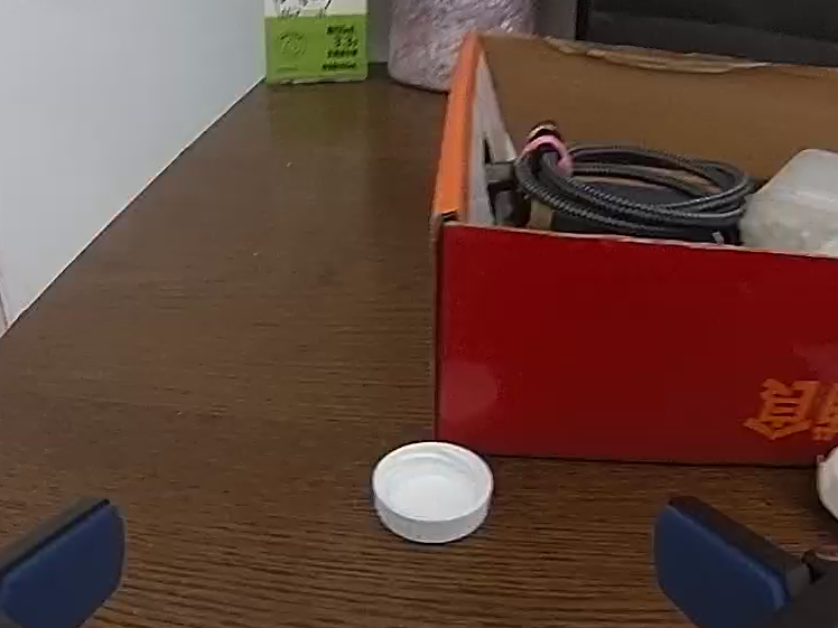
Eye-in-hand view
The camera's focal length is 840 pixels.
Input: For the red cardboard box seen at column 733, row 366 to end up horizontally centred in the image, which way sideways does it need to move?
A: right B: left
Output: B
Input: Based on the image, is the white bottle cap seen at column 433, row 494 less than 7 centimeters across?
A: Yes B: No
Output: A
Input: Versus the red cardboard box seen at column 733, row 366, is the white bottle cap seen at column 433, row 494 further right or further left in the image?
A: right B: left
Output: B
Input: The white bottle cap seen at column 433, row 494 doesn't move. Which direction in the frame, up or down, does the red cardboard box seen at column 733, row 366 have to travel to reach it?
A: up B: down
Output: B
